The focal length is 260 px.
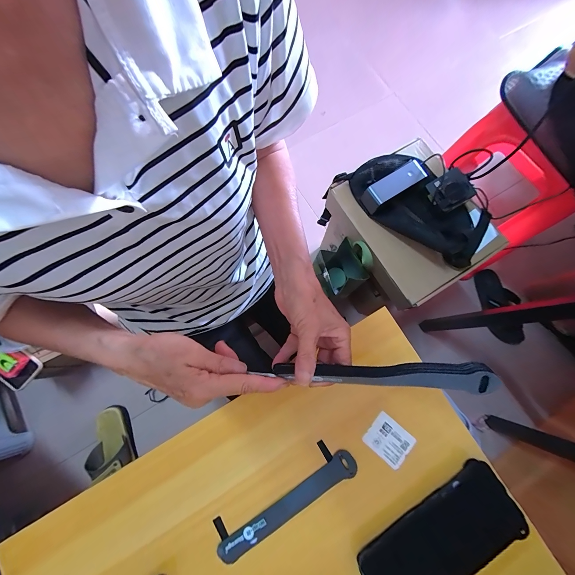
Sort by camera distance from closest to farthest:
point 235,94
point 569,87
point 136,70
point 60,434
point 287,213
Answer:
point 136,70 < point 235,94 < point 287,213 < point 569,87 < point 60,434

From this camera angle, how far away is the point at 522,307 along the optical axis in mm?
509

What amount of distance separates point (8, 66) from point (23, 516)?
2.993 ft

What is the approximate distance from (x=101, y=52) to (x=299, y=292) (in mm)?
204

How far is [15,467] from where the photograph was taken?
0.690 metres

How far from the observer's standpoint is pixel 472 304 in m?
0.947

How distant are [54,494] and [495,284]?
146.5cm

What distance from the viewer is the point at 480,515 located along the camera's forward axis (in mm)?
327

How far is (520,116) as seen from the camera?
558mm

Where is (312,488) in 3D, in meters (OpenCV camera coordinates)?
(0.033, 0.263, 0.340)

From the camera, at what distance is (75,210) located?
0.152 m

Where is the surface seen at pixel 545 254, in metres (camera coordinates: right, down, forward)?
(0.829, -0.105, 0.830)

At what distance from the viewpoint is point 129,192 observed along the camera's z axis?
0.591 ft

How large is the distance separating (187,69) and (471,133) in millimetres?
812

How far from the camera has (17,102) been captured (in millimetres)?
122

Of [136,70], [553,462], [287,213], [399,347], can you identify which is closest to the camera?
[136,70]

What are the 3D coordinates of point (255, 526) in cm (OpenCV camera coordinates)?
(-4.0, 30.1, 32.6)

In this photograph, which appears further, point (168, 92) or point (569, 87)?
point (569, 87)

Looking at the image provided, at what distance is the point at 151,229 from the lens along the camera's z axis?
21.4cm

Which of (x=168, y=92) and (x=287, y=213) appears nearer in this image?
(x=168, y=92)

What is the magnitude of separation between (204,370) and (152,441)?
738 mm

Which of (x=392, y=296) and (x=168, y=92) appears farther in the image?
(x=392, y=296)

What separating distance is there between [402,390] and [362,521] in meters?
0.181
